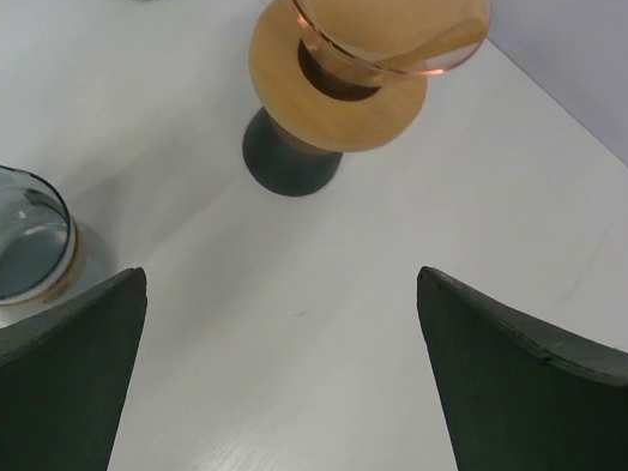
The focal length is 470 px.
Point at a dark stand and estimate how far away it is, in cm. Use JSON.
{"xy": [290, 163], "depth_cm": 37.7}
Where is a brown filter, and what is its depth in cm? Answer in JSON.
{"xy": [386, 1], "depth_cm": 27.3}
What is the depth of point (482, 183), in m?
0.47
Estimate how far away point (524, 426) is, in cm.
8.4
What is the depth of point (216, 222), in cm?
39.9
